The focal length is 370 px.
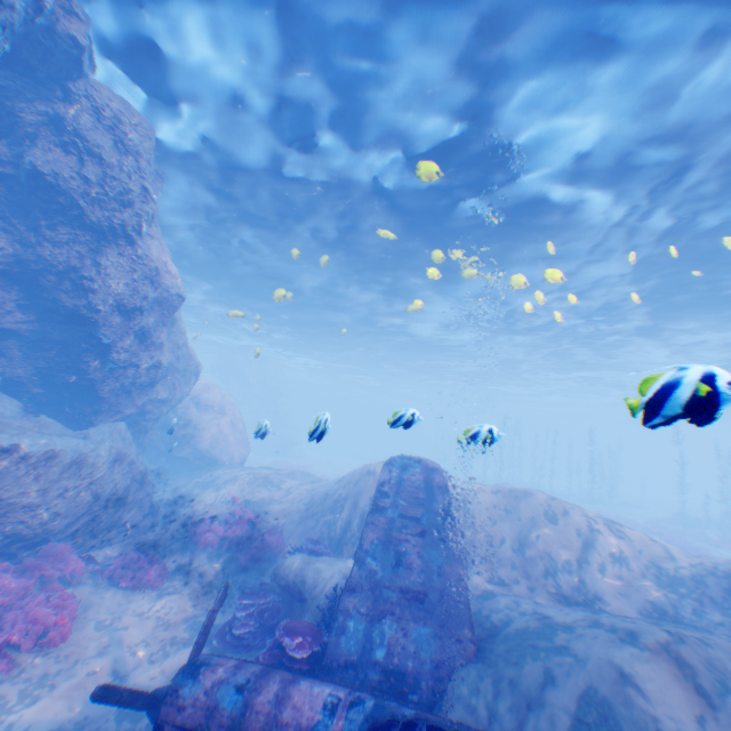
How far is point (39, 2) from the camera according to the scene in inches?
268

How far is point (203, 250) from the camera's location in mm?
19375

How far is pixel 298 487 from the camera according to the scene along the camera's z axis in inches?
606

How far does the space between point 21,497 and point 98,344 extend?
4.31 meters

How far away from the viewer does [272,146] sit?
37.2ft

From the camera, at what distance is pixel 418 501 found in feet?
30.2

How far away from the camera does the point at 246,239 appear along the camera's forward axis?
1753cm

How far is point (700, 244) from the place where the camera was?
13.5 m

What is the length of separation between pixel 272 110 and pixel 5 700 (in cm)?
1347

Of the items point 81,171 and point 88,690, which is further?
point 81,171

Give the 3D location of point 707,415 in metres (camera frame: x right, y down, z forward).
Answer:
(2.55, 0.37, 2.72)

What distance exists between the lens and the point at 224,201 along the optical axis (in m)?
14.6

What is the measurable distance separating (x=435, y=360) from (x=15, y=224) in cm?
3417

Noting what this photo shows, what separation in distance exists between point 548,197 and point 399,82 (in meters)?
6.27

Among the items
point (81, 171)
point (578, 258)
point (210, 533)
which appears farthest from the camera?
point (578, 258)

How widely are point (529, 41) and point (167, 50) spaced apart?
8214 millimetres

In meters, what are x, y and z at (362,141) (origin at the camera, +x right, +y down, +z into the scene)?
(-0.08, -6.55, 10.66)

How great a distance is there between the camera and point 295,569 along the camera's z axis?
9211 millimetres

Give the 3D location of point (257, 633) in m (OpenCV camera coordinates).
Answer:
(-2.43, 6.02, 8.22)

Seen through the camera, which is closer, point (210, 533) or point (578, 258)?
point (210, 533)

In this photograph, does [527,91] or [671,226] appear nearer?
[527,91]

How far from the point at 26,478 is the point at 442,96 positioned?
13353mm

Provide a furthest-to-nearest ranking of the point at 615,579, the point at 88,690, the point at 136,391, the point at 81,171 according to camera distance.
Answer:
the point at 136,391
the point at 81,171
the point at 615,579
the point at 88,690
